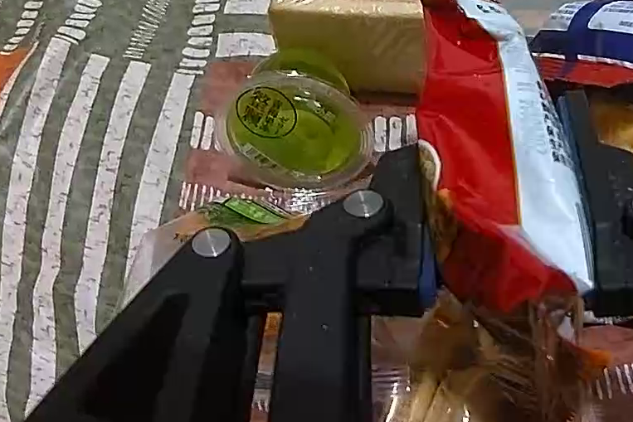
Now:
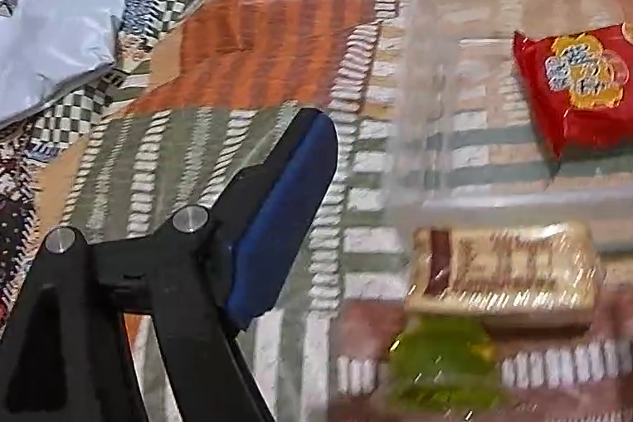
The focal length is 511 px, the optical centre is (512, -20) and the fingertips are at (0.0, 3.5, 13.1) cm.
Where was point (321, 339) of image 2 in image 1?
[182, 94]
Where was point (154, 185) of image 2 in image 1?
out of view
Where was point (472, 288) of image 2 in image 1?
out of view
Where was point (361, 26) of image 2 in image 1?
out of view
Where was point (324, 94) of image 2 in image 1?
out of view
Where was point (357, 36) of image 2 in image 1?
out of view
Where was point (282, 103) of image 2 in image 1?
out of view
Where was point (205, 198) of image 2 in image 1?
out of view
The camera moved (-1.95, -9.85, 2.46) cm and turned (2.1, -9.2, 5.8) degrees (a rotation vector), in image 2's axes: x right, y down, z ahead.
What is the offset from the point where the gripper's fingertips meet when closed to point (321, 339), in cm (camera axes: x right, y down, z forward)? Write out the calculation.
Match in image 1: (182, 94)
Lens distortion: too large to triangulate
Depth by eye ≈ 18.4 cm
Right of the camera ≈ -9.0 cm
Down from the camera ≈ 17.0 cm
From the fingertips = (right, down, depth) − fingertips = (-9.0, 17.0, 18.4) − (0.0, 3.5, 13.1) = (-9.0, 13.5, 5.3) cm
Would the fingertips close on that exact spot? no
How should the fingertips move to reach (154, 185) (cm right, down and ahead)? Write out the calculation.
Match in image 1: out of view, so can't triangulate
Depth by eye ≈ 23.3 cm
Right of the camera ≈ -21.5 cm
Down from the camera ≈ 12.4 cm
From the fingertips = (right, down, depth) − fingertips = (-21.5, 12.4, 23.3) − (0.0, 3.5, 13.1) = (-21.5, 8.9, 10.2) cm
Would the fingertips close on that exact spot? no
